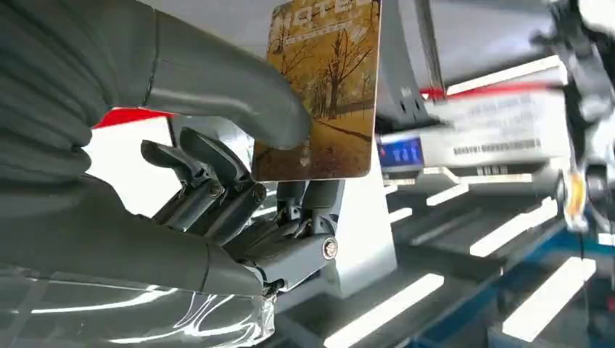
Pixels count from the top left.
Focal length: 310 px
Is the camera closer to the spot at column 381, row 108 than to the spot at column 580, row 213? Answer: Yes
Would you say the spot at column 262, row 31 or the spot at column 574, row 94 is farther from the camera? Answer: The spot at column 262, row 31
How far from the camera would you say the spot at column 308, row 285 is? Answer: 4.13 meters
